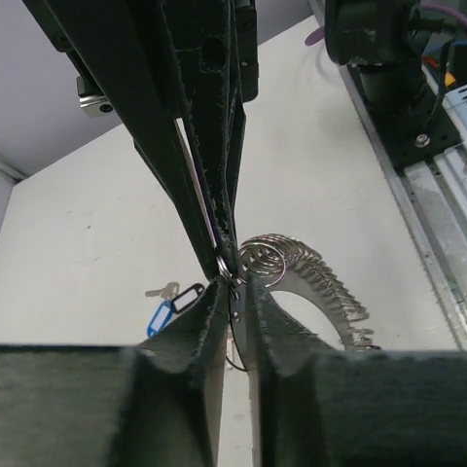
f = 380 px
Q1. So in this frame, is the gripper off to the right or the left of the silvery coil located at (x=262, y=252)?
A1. left

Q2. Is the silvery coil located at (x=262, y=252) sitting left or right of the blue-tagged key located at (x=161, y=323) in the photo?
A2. right

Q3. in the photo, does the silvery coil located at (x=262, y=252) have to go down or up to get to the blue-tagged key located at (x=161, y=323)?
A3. down

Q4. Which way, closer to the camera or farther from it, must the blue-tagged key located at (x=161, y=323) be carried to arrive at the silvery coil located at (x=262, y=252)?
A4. farther

